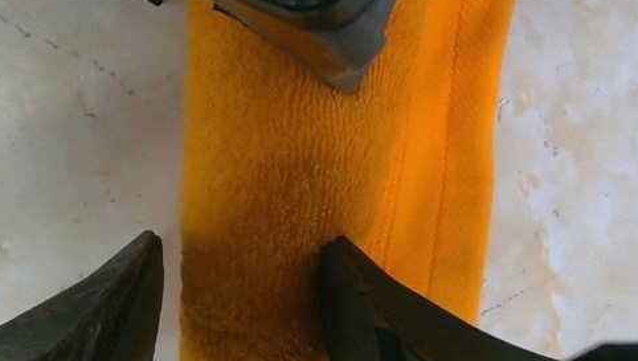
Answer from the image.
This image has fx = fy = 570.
Quick one: depth of the spot at pixel (199, 229)? Report lengths in cm. Tell me briefly. The spot at pixel (199, 229) has a depth from the camera of 13.3 cm.
How far is the spot at pixel (160, 148) from me, looking through this camera? Report lengths in cm. Tell me briefly. In camera coordinates, the spot at pixel (160, 148) has a depth of 15.2 cm.
How far does the spot at pixel (126, 139) lie from the point of view of this shot? Report lengths in cm. Tell me briefly. From the viewpoint of this photo, the spot at pixel (126, 139) is 14.9 cm away.
Check: the spot at pixel (36, 208) nearer than 7 cm to camera? nope
